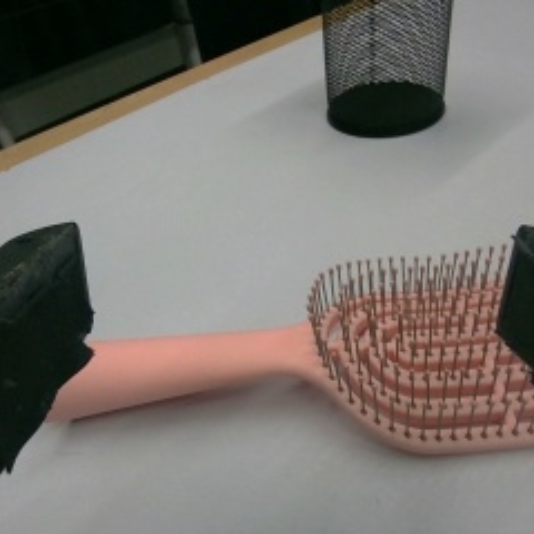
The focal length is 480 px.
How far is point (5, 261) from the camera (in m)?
0.080
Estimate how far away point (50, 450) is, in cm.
18.0
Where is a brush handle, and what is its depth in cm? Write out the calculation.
Pixel: (143, 372)
Opposite edges: (172, 336), (183, 396)
Span in the image = sqrt((183 - 172)^2 + (396 - 336)^2) = 61 px
True span: about 2.2 cm
Distance = focal length * true span / span in the image = 480 * 2.2 / 61 = 17.3 cm
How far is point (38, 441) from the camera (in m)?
0.183
